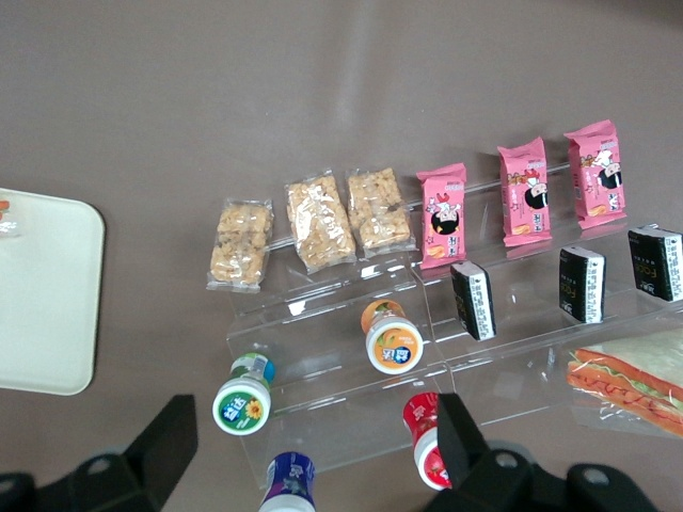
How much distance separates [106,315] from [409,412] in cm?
41.5

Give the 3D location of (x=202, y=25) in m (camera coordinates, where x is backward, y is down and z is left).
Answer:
(-0.496, -0.282, 0.175)

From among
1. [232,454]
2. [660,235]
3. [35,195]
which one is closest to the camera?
[660,235]

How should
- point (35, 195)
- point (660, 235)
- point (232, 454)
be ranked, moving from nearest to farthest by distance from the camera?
point (660, 235) → point (35, 195) → point (232, 454)

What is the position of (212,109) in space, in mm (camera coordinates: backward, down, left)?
(-513, -185, 167)

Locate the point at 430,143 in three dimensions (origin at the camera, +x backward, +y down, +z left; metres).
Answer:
(-0.534, -0.147, -0.110)

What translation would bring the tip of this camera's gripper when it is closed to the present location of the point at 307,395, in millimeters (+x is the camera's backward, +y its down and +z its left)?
(-431, 145, 45)

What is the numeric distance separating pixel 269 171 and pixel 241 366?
244 millimetres

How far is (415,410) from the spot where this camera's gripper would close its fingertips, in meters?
0.29

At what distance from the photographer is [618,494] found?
84mm

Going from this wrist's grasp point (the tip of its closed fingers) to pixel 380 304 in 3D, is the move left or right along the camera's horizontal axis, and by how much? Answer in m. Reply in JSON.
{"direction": "right", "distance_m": 0.048}

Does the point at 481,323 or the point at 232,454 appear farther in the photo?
the point at 232,454

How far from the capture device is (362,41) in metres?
0.51

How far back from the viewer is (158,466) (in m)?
0.11

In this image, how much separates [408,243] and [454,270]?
70mm

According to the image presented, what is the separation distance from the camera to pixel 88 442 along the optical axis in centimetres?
57.6

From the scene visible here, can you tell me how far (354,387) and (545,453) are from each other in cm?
31.6

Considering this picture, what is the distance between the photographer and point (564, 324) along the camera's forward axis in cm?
57.3

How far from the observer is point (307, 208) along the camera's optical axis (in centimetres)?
50.9

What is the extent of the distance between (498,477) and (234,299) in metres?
0.50

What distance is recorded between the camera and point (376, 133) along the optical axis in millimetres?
529

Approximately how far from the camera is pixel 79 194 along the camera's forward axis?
52.0 centimetres

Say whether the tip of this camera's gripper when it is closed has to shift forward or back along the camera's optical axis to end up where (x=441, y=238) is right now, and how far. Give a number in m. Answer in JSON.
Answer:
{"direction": "forward", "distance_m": 0.333}

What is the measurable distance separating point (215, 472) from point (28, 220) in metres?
0.43

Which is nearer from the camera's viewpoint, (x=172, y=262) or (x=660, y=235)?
(x=660, y=235)

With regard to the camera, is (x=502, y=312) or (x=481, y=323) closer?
(x=481, y=323)

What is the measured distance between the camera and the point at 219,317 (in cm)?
55.8
